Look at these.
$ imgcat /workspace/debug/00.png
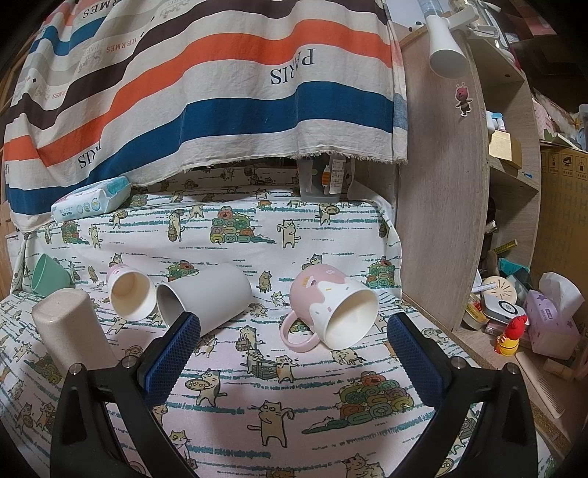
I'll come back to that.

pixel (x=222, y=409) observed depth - 16 centimeters
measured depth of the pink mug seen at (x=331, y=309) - 22 centimeters
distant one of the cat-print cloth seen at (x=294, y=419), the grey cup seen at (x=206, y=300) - the grey cup
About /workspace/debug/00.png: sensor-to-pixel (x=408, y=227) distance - 37 centimeters
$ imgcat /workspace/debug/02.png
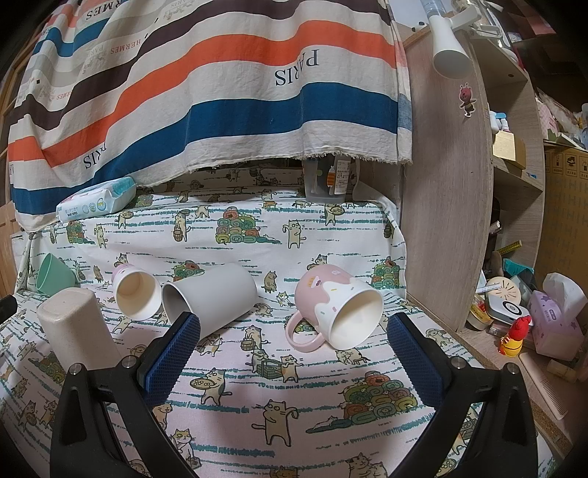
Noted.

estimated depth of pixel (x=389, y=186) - 42 centimeters
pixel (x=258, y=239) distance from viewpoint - 38 centimeters
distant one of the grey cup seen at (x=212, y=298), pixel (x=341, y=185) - pixel (x=341, y=185)
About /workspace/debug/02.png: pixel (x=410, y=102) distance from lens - 30 centimeters
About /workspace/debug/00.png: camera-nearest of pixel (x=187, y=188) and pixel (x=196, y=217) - pixel (x=196, y=217)
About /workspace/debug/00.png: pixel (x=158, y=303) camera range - 25 centimeters
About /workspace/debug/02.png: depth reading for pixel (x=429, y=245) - 32 centimeters
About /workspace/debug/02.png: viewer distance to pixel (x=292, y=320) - 28 centimeters
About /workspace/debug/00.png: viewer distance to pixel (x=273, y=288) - 41 centimeters
